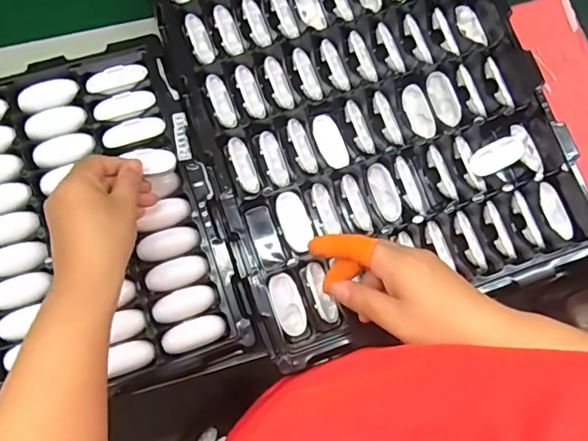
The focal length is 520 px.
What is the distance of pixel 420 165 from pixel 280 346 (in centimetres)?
23.0

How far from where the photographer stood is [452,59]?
53.9cm

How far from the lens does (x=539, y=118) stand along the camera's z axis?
529 millimetres

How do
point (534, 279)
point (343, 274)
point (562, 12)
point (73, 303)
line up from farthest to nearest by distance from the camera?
point (562, 12), point (534, 279), point (343, 274), point (73, 303)

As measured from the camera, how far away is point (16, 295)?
1.620ft

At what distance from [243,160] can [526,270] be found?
0.939 ft

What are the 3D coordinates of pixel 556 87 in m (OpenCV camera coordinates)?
(0.306, -0.155, 0.605)

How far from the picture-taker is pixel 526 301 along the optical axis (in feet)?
4.110

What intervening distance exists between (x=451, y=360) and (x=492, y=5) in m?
0.429

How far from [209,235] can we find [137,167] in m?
0.096

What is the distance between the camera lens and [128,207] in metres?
0.422

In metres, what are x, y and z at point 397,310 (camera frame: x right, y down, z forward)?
(0.071, 0.063, 0.360)

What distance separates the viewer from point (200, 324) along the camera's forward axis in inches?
19.93

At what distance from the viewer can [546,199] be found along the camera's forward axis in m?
0.515

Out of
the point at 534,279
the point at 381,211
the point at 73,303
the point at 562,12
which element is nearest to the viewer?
the point at 73,303

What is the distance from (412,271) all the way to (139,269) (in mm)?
274

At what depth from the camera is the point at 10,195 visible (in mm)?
510

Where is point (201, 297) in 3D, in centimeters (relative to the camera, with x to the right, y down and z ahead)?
(-9.1, 7.6, 51.1)

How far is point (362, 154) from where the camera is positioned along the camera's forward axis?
0.524 meters

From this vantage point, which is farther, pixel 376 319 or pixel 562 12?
pixel 562 12

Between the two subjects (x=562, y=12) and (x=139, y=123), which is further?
(x=562, y=12)

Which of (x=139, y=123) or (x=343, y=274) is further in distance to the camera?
(x=139, y=123)

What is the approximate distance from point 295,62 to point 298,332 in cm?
27.2
